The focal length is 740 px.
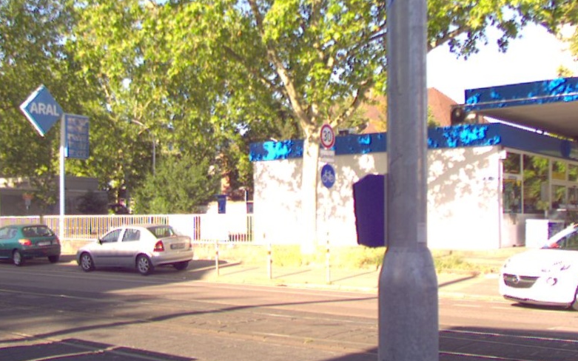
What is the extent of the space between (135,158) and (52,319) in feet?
174

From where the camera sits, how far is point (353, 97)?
20.8 m

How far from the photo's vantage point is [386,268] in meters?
19.7

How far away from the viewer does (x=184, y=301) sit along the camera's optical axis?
1217cm

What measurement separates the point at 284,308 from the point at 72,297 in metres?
4.07

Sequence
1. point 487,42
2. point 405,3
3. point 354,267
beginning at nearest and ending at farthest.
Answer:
point 405,3, point 354,267, point 487,42

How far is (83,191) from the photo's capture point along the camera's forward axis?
2239 inches

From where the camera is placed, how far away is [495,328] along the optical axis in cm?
952

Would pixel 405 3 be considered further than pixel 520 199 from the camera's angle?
No

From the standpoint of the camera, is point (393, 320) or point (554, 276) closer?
point (393, 320)

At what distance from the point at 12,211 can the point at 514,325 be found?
46791mm

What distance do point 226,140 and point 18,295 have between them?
5777cm

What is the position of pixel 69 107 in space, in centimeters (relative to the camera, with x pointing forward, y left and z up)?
(3611, 1096, 354)

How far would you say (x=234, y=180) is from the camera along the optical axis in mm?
71725

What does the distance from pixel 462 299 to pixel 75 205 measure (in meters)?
45.0

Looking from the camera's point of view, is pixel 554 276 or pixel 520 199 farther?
pixel 520 199

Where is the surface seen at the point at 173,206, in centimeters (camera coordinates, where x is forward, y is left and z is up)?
(3238, 516, -113)

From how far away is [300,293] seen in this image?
1563cm

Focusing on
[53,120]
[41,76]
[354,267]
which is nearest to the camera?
[354,267]

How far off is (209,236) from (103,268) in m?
4.32

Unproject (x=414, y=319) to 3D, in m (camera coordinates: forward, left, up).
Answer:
(10.26, -1.69, -1.85)

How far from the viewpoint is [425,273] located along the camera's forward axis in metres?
19.0

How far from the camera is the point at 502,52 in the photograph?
70.3 feet
